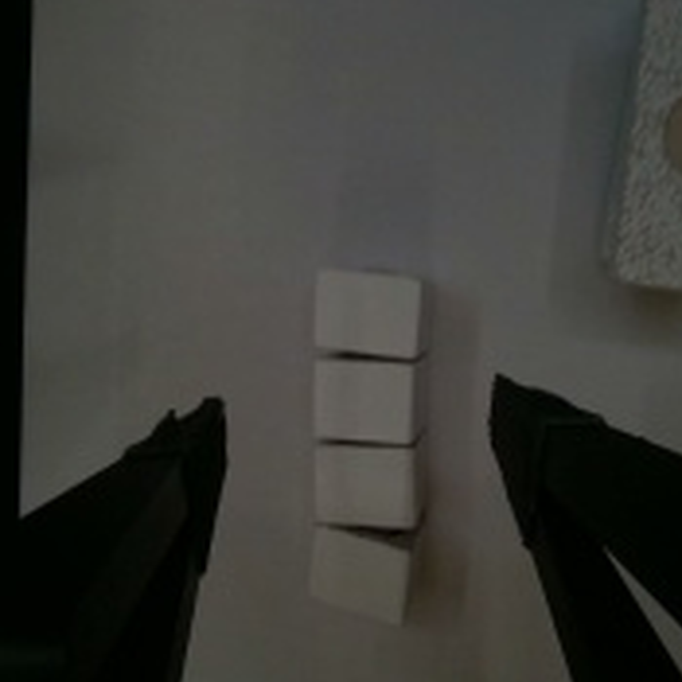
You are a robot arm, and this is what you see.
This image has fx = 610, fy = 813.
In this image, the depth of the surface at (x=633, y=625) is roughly 11 cm.
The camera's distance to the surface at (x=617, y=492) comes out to 9 cm.
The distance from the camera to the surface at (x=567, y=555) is 12 cm.
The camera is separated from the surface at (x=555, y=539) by 12 cm.
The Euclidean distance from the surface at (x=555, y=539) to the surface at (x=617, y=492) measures 3 cm.
